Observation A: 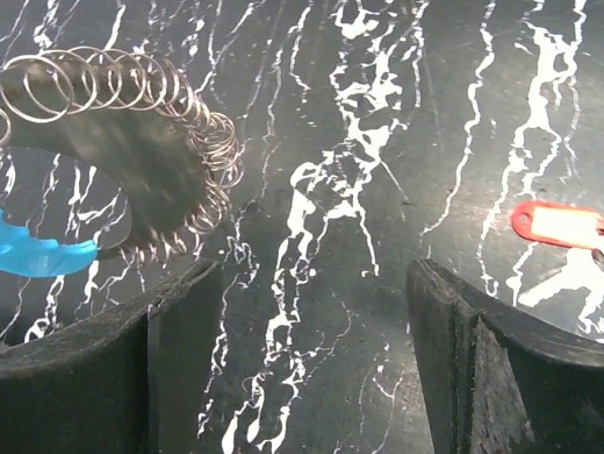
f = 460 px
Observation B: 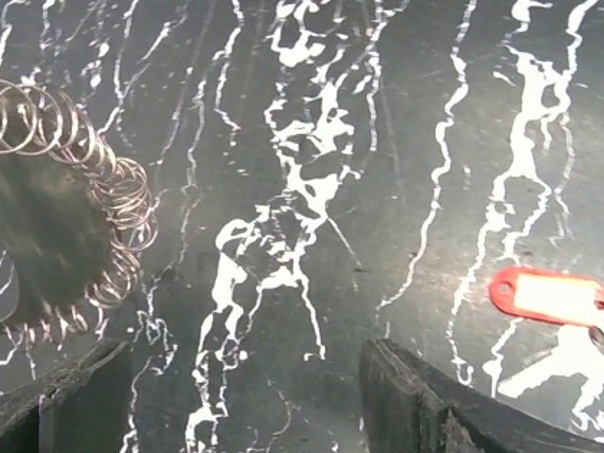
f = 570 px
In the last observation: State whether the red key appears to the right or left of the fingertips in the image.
right

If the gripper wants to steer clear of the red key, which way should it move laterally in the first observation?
left

